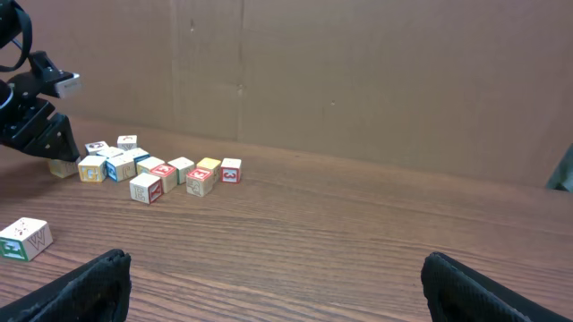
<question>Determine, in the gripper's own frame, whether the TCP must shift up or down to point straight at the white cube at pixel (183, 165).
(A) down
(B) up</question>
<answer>(A) down</answer>
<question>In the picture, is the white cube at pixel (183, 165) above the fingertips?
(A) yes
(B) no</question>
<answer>(A) yes</answer>
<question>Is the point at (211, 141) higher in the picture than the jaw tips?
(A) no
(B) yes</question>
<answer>(B) yes</answer>
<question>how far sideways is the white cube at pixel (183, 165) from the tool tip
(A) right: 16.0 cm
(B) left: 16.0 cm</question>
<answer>(B) left: 16.0 cm</answer>
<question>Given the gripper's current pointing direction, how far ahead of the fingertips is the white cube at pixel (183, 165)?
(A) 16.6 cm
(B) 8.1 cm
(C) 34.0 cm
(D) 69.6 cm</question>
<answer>(C) 34.0 cm</answer>
